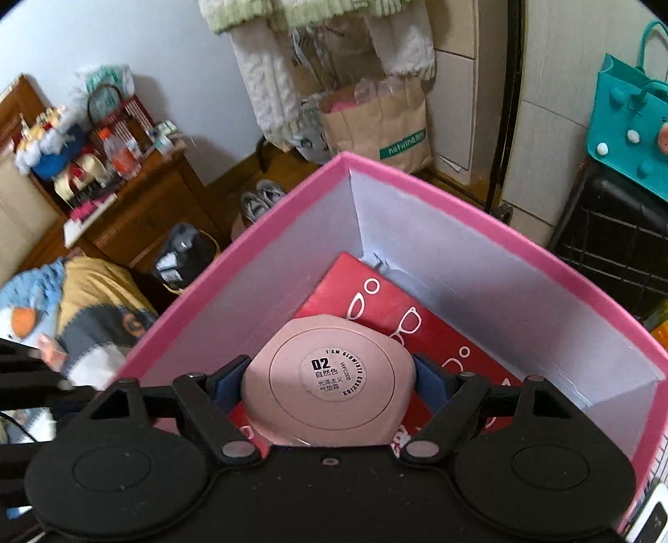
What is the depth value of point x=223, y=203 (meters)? 1.289
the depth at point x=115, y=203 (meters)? 0.705
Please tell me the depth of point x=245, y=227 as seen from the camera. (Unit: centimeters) 110.3
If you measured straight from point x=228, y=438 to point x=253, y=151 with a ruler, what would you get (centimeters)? 146.2
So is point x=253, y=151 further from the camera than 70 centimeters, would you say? yes
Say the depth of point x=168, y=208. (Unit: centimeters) 84.5
